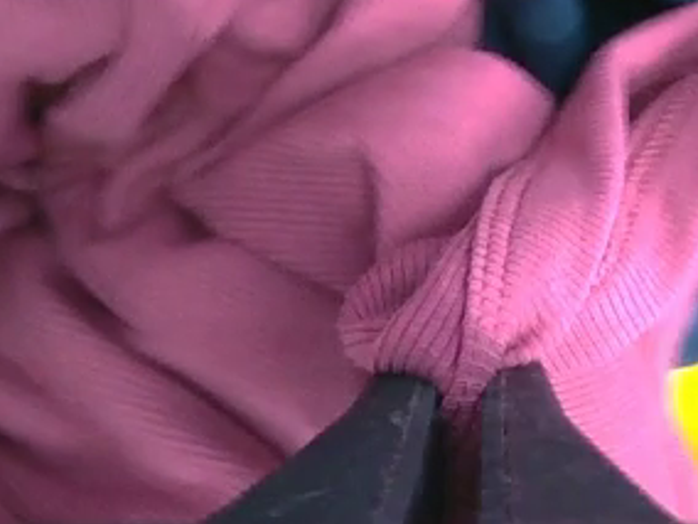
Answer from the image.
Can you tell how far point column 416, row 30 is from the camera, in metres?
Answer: 0.142 metres from the camera.
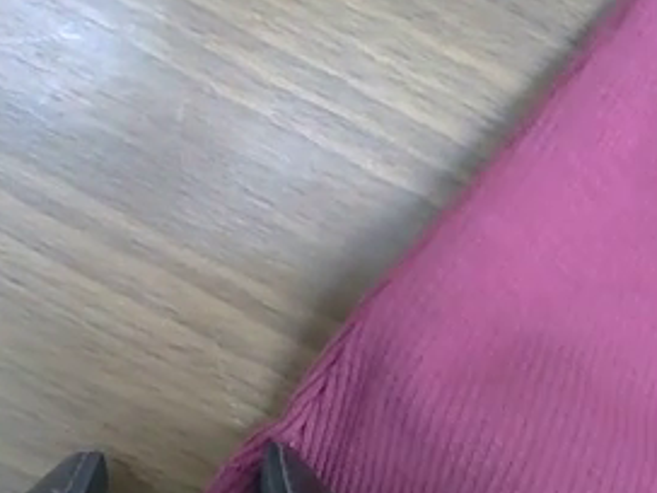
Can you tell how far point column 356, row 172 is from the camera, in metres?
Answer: 0.153 metres from the camera.
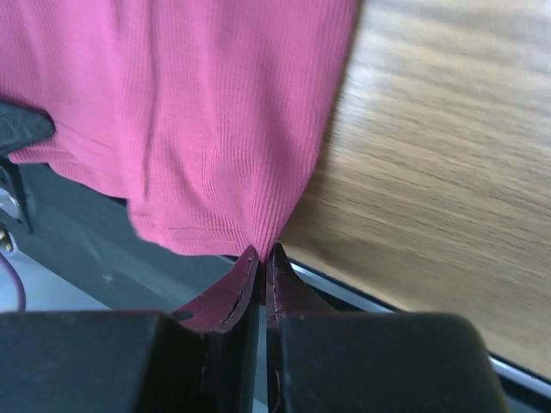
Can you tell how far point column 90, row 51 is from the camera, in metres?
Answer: 0.151 metres from the camera.
